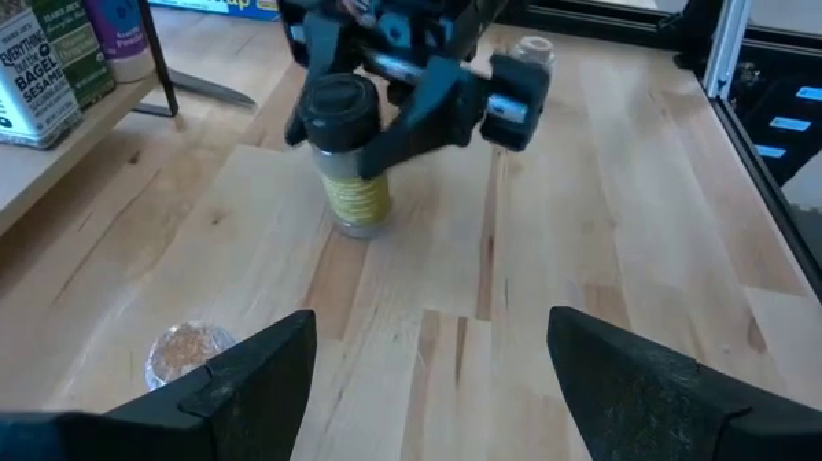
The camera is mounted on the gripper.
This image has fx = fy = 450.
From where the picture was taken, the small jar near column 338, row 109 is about 232 mm away.
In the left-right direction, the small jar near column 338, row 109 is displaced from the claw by 35 mm to the left.
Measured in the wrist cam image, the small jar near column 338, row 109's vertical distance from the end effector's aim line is 46 mm up.
